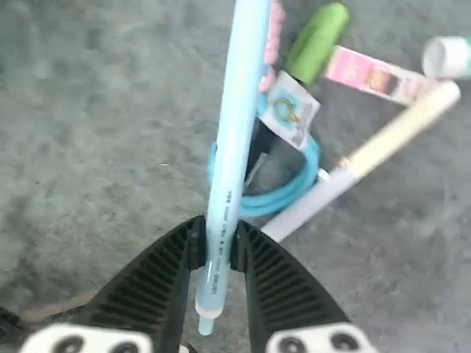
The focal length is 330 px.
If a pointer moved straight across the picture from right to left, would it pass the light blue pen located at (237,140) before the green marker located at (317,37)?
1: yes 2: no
2
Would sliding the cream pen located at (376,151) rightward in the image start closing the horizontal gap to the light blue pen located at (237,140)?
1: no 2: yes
1
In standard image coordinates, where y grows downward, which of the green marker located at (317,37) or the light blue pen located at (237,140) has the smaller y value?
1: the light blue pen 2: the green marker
2
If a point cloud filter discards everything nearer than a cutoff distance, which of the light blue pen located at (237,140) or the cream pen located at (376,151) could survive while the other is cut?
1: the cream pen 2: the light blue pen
1
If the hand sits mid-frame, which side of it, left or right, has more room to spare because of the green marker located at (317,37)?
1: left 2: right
1
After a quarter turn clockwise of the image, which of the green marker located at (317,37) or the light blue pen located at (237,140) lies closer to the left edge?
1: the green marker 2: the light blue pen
2
